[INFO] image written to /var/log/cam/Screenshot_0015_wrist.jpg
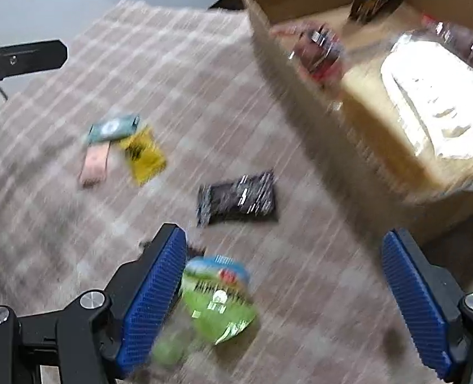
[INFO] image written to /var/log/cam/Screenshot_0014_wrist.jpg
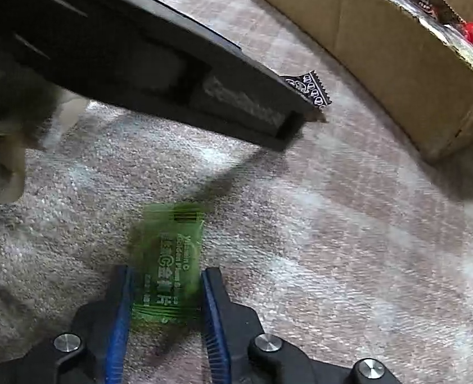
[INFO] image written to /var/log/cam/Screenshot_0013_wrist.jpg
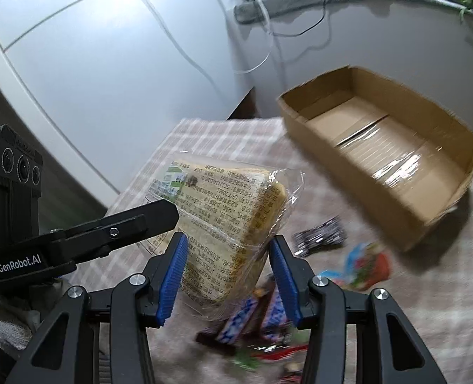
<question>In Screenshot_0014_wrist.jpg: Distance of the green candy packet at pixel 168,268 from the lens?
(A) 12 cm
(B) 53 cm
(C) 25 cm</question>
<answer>A</answer>
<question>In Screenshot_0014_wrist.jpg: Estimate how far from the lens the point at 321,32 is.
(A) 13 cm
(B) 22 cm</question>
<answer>B</answer>
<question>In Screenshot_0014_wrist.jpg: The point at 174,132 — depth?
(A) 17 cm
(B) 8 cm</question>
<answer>A</answer>
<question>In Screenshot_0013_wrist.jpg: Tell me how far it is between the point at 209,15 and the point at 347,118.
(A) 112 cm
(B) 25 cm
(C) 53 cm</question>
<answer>C</answer>
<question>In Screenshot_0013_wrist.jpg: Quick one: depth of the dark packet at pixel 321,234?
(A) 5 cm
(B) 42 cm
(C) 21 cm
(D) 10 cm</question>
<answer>C</answer>
